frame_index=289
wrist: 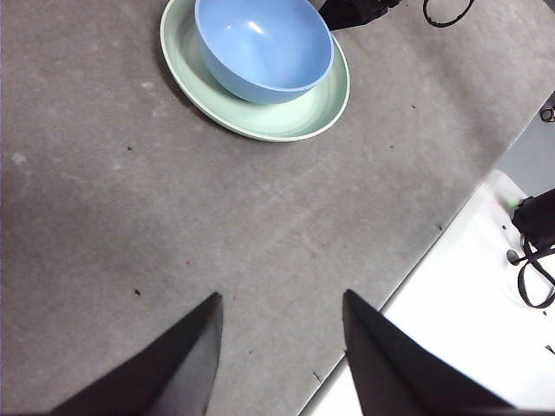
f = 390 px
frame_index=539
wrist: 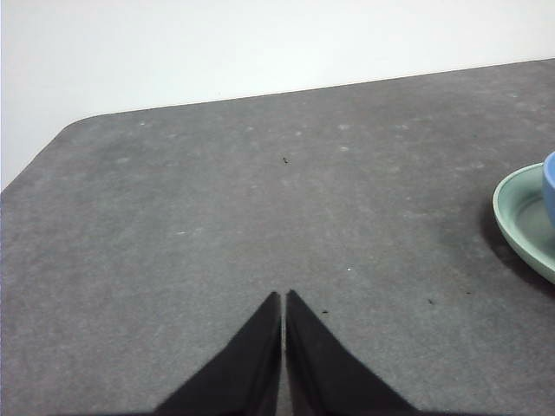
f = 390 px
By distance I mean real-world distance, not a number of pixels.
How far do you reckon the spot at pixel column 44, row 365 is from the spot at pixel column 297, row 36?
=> Somewhere around 58.6cm.
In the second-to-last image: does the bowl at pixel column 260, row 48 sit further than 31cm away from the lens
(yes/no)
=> Yes
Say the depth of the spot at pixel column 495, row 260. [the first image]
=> About 45.5cm from the camera.
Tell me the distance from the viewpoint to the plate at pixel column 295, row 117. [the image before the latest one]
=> I'd estimate 41.6cm.
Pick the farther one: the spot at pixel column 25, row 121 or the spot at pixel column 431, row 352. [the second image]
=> The spot at pixel column 25, row 121 lies farther out.
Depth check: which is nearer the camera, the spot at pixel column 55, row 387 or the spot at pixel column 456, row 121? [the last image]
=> The spot at pixel column 55, row 387 sits closer.
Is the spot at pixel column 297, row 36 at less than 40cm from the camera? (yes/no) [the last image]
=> No
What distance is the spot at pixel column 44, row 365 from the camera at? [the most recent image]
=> It's roughly 25.4cm from the lens.
